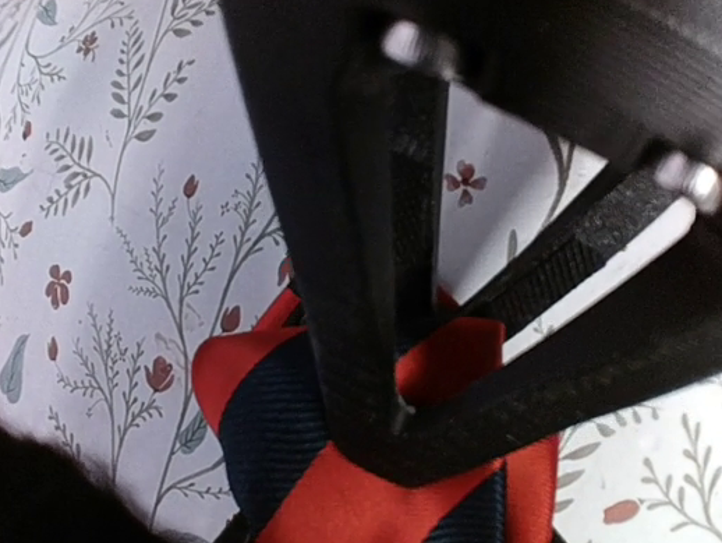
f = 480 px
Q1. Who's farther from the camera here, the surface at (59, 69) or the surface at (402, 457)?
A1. The surface at (59, 69).

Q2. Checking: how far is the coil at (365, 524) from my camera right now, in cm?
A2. Approx. 6.7 cm.

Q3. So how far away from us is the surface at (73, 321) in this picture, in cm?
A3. Approx. 14.9 cm.

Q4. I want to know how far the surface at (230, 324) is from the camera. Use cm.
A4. Approx. 13.0 cm.

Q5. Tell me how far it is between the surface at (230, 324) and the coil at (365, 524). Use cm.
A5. Approx. 7.7 cm.

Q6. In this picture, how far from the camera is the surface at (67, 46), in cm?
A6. Approx. 17.7 cm.

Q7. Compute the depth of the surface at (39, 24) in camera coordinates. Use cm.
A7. Approx. 19.2 cm.

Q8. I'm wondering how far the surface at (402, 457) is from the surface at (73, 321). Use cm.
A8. Approx. 13.7 cm.

